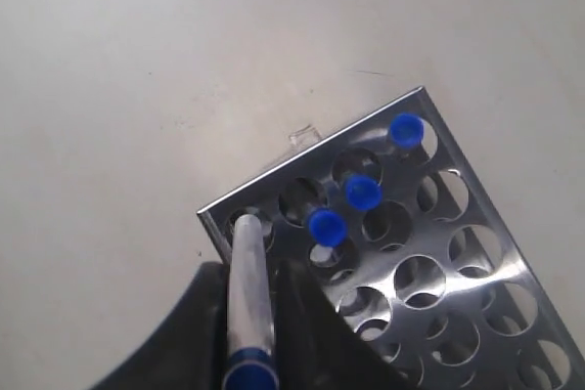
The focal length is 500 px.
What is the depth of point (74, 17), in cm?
30.8
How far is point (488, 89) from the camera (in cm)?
30.0
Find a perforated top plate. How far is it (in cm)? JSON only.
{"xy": [429, 277], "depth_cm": 21.0}
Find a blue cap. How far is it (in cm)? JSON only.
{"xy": [406, 128], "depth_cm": 17.8}
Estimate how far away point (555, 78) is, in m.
0.30
